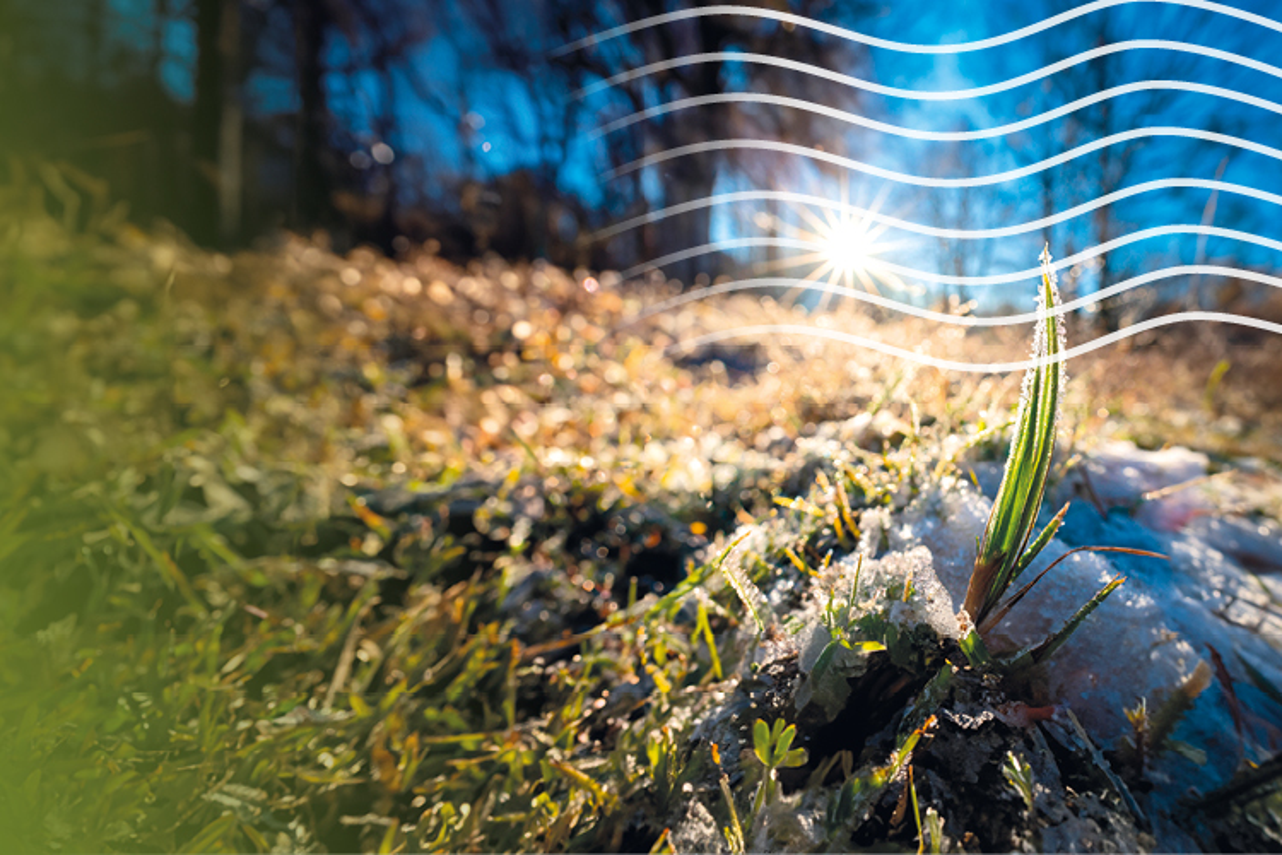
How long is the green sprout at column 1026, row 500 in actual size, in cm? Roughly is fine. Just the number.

10

